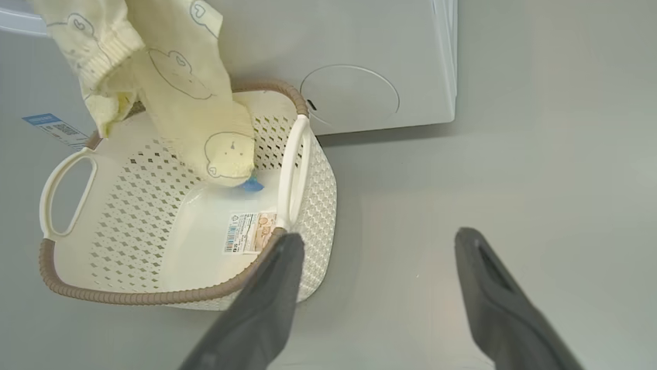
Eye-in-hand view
Operator: Out of the surface at column 381, row 198 and the surface at column 623, row 294, which one is the farther away?
Robot: The surface at column 381, row 198 is deeper.
Operator: Please compute the straight-line distance between the big white washing machine at column 350, row 8 and the surface at column 623, row 294. Use centimeters.
Robot: I get 34.6 cm.
Operator: Estimate how far the surface at column 491, row 316 lies from the surface at column 39, row 60 in the physical scene. Use centimeters.
Robot: Approximately 53.7 cm.
Operator: Is the surface at column 327, row 364 or the big white washing machine at column 350, row 8 the nearer one?
Robot: Looks like the big white washing machine at column 350, row 8.
Operator: depth of the surface at column 39, row 60
Use centimeters.
Robot: It's roughly 45.1 cm from the lens.
Operator: For the log: distance between the surface at column 327, row 364 and the surface at column 175, row 40, in centimeters?
Robot: Approximately 33.8 cm.
Operator: Based on this photo, what's the distance between the surface at column 381, row 198 and the surface at column 134, row 349, in centimeters?
Robot: My estimate is 35.6 cm.
